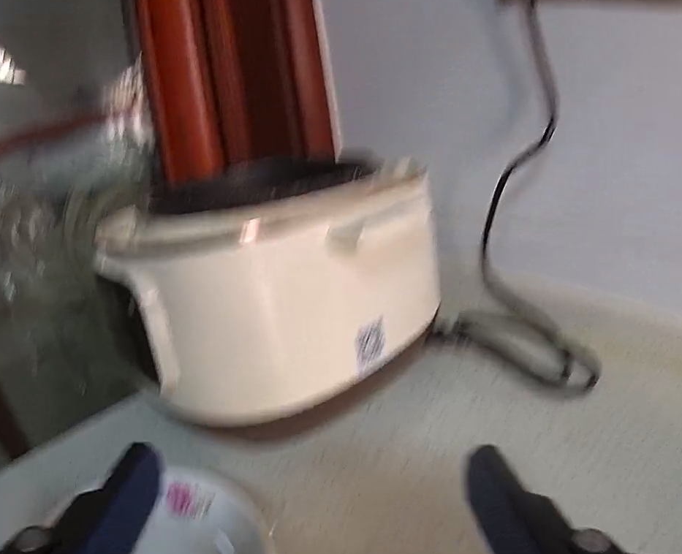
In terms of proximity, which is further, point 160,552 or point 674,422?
point 674,422

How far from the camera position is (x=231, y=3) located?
0.473 meters

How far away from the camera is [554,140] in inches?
13.77

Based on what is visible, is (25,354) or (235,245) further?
(25,354)

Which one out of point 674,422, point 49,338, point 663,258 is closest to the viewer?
point 674,422

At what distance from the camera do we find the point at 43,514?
0.788 ft

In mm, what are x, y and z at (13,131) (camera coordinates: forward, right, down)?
(372, -348, -173)

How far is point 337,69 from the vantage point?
0.487 m

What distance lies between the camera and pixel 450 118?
1.358 ft

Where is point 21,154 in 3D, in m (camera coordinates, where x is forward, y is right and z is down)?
(0.384, -0.342, -0.147)

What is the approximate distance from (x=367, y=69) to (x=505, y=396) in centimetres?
36.3

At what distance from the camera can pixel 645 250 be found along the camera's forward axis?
0.318m

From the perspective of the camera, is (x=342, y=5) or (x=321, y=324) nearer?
(x=321, y=324)

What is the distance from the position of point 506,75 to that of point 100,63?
44.2cm

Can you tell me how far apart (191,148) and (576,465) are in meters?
0.491

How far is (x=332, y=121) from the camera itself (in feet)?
1.681

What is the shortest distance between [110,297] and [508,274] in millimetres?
355

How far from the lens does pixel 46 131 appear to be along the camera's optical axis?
1.312ft

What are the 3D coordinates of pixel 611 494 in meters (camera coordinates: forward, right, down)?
(0.215, 0.171, 0.127)

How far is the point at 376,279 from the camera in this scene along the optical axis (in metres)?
0.287

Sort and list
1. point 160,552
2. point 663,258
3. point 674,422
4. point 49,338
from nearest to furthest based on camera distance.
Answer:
point 160,552
point 674,422
point 663,258
point 49,338

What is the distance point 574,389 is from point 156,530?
319 mm

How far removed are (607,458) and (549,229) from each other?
0.698 feet
